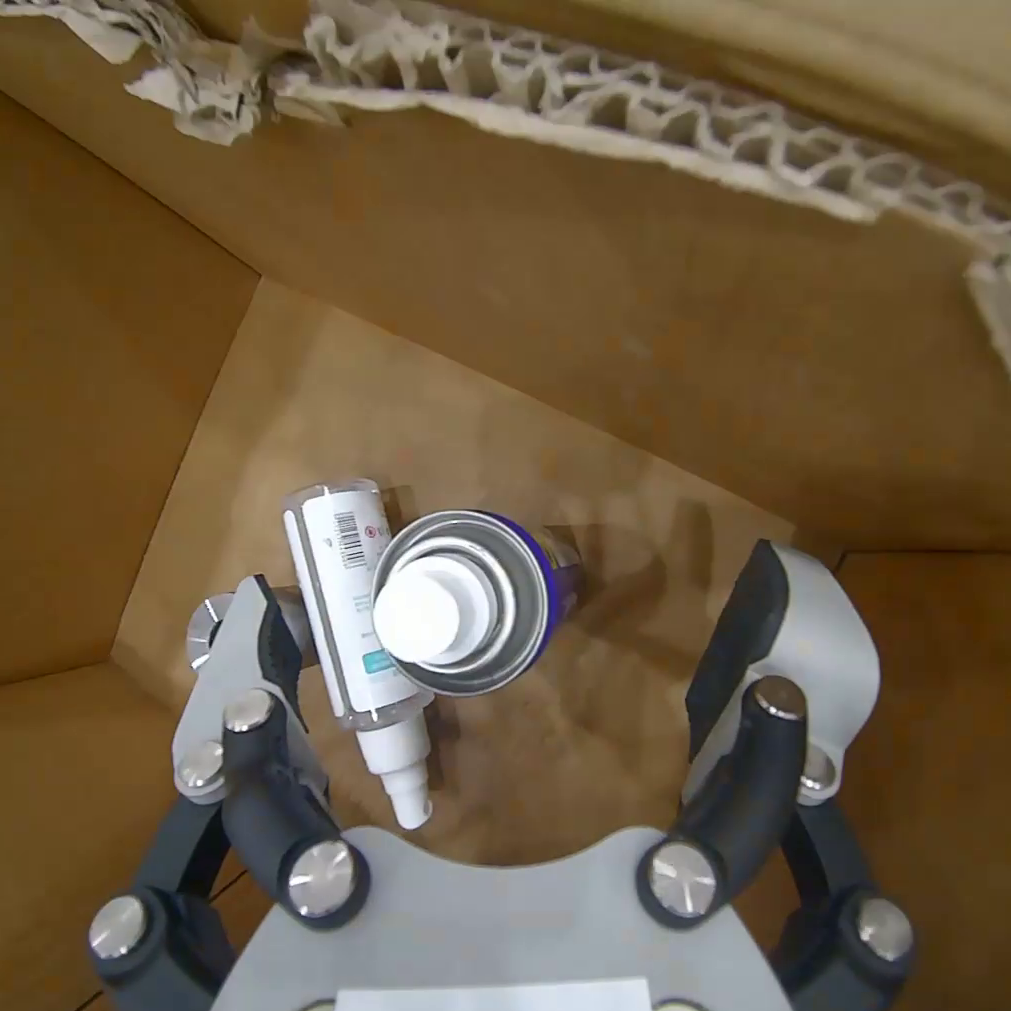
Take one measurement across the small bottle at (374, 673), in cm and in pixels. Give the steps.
Actual size ≈ 14.0 cm
Edges: (326, 485), (414, 826)
Apparent size = √((414 − 326)² + (826 − 485)²) = 352 px
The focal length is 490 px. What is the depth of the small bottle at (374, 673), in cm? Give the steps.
Depth = focal length × actual size / apparent size = 490 × 14.0 / 352 = 19.5 cm
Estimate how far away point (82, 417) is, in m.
0.20
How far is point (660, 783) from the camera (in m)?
0.20
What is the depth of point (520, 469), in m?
0.21
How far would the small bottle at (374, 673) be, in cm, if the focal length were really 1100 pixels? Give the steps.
Depth = focal length × actual size / apparent size = 1100 × 14.0 / 352 = 43.8 cm
